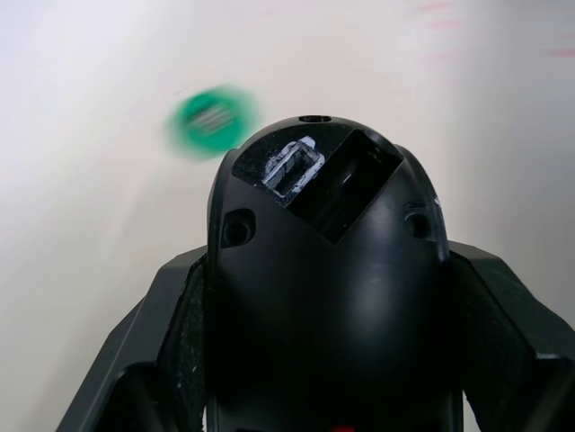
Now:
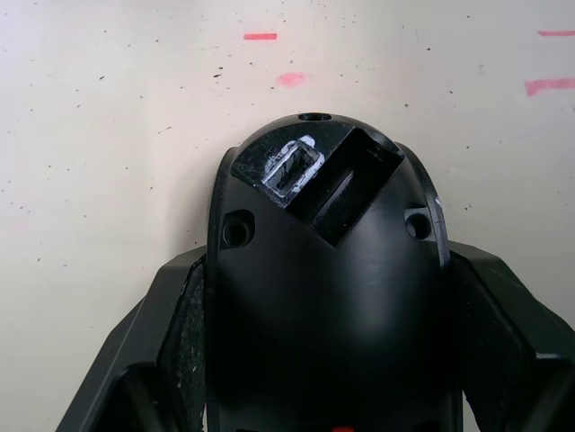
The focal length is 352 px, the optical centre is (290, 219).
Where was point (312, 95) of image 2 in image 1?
[435, 39]
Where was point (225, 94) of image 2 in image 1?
[397, 30]
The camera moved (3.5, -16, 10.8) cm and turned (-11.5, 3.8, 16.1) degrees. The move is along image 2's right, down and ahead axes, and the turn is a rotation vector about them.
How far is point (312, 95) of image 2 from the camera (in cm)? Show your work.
Same point in image 1: (435, 39)
Lens distortion: small
With the camera's turn undone = (435, 39) rotated by (11.5, -3.8, -16.1) degrees = (355, -92)
Parallax in y = -92 − 95 = -187 px
Pixels from centre = -92 − 219 = -311 px
Depth = (focal length × move down − pixels from centre × move ahead) / parallax = (352 × (-16) − (-311) × 10.8) / (-187) = (-5632 − (-3358.8)) / (-187) = -2273.2 / (-187) = 12.2 cm
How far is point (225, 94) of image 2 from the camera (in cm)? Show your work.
Same point in image 1: (397, 30)
Lens distortion: small
With the camera's turn undone = (397, 30) rotated by (11.5, -3.8, -16.1) degrees = (312, -93)
Parallax in y = -93 − 94 = -187 px
Pixels from centre = -93 − 219 = -312 px
Depth = (focal length × move down − pixels from centre × move ahead) / parallax = (352 × (-16) − (-312) × 10.8) / (-187) = (-5632 − (-3369.6)) / (-187) = -2262.4 / (-187) = 12.1 cm
